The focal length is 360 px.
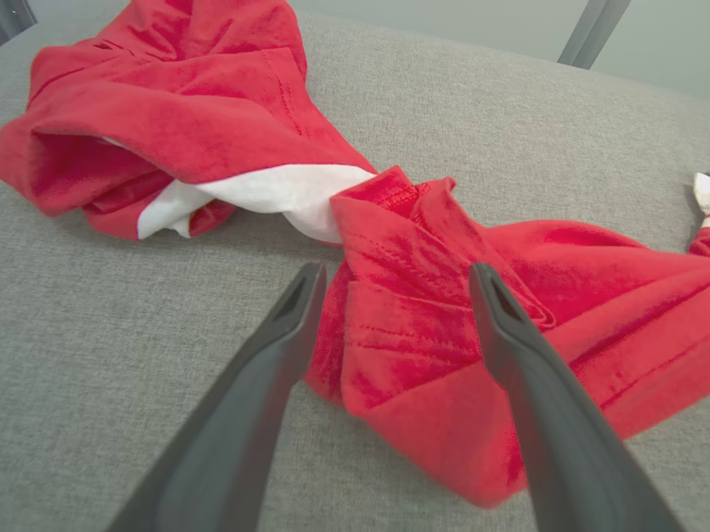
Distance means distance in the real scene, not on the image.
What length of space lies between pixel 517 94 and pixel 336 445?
288 millimetres

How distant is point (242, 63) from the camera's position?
20.1 cm

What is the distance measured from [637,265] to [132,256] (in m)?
0.215

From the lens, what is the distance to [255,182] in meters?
0.143

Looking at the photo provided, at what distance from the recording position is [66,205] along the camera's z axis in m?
0.145

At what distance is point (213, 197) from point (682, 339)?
7.10 inches

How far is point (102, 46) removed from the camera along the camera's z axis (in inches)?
7.82

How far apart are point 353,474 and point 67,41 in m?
0.370

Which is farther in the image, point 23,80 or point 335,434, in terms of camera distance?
point 23,80

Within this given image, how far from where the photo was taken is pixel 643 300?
0.384 feet

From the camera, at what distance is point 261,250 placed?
17.7cm

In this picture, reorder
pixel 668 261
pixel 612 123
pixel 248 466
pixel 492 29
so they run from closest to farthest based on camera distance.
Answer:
pixel 248 466 → pixel 668 261 → pixel 612 123 → pixel 492 29

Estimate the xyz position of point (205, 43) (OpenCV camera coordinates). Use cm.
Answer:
(-8.6, -12.8, 20.7)

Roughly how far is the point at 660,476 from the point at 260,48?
0.979 ft

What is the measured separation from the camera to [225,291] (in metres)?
0.165

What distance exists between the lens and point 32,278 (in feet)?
0.536

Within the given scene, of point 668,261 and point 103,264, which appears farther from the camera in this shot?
point 103,264

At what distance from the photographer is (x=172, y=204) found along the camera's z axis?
0.485 ft

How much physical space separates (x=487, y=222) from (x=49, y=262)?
0.704ft

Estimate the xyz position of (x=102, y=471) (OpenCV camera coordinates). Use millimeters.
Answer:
(-89, 73, 133)

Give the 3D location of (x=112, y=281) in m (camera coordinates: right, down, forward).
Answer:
(-0.106, 0.007, 0.164)

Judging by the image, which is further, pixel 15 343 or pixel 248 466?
pixel 15 343

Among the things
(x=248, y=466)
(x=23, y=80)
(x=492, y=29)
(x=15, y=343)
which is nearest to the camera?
(x=248, y=466)
